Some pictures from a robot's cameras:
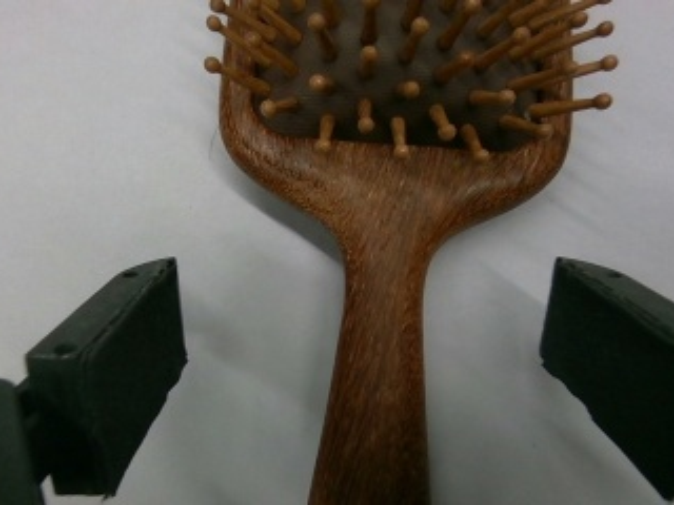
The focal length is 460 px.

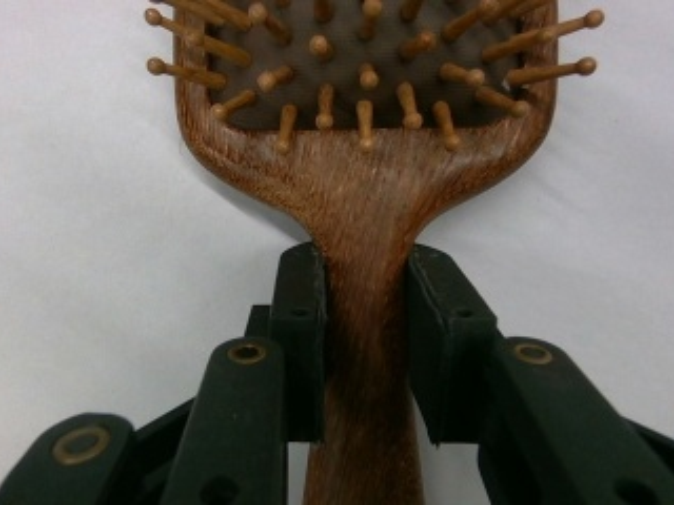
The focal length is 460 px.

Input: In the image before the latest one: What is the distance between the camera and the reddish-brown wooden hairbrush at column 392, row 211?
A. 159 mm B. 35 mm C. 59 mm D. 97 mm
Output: D. 97 mm
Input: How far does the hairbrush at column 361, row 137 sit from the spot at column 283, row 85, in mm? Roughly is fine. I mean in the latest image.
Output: 18 mm
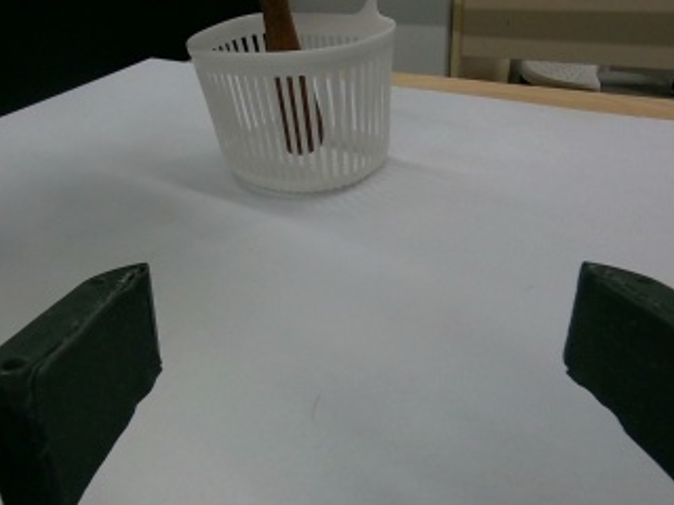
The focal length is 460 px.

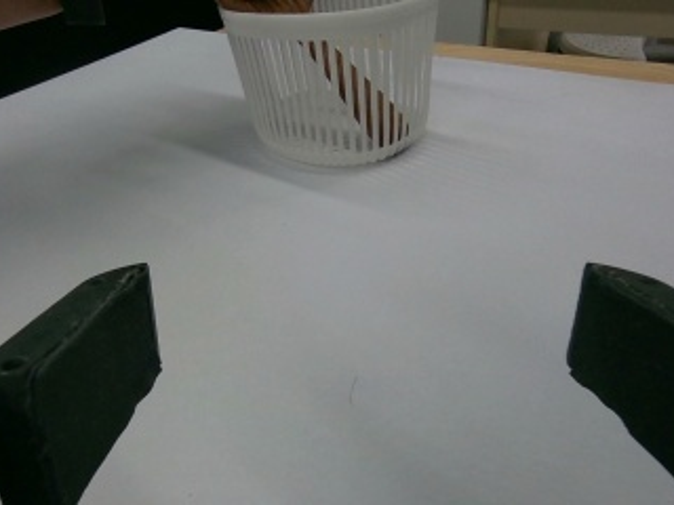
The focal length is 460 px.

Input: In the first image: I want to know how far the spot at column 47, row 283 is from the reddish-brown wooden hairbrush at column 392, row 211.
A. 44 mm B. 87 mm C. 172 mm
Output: B. 87 mm
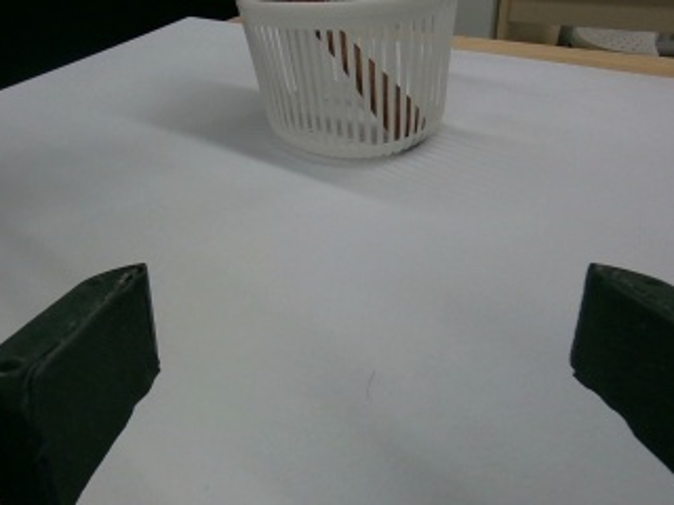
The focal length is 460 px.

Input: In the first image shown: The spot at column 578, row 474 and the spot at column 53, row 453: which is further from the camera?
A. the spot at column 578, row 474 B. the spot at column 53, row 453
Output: A. the spot at column 578, row 474
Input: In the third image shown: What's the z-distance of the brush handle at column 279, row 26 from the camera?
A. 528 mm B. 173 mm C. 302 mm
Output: C. 302 mm
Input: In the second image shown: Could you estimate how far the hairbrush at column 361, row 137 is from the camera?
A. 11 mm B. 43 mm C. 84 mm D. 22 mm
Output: C. 84 mm
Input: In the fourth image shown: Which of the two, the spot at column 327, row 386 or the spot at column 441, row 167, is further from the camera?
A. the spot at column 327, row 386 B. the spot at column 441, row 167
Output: B. the spot at column 441, row 167
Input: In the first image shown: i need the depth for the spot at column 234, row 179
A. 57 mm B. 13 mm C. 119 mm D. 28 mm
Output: C. 119 mm
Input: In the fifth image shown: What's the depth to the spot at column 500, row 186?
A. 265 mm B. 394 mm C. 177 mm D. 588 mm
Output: A. 265 mm
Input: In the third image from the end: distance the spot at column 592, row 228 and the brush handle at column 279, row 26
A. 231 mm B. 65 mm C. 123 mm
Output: A. 231 mm
